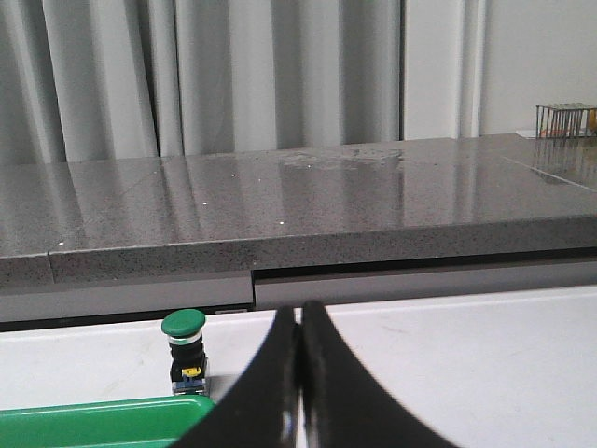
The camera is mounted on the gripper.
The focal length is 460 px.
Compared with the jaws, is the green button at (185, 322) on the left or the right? left
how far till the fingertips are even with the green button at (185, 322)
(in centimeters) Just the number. 24.2
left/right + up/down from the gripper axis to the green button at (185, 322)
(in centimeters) 10.1 to the left, 15.8 down
